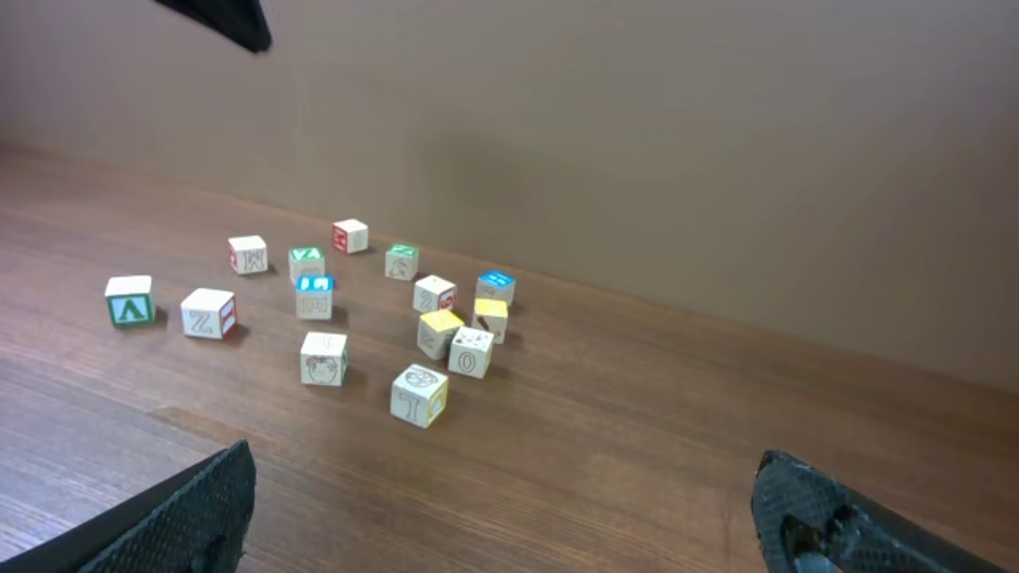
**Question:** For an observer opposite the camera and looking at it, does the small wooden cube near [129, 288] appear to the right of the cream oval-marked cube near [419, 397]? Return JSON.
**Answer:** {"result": "yes"}

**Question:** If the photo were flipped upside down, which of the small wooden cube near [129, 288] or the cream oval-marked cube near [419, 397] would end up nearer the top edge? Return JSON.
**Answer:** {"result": "the cream oval-marked cube"}

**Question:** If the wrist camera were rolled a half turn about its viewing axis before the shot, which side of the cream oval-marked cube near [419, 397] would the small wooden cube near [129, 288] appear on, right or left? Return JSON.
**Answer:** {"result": "right"}

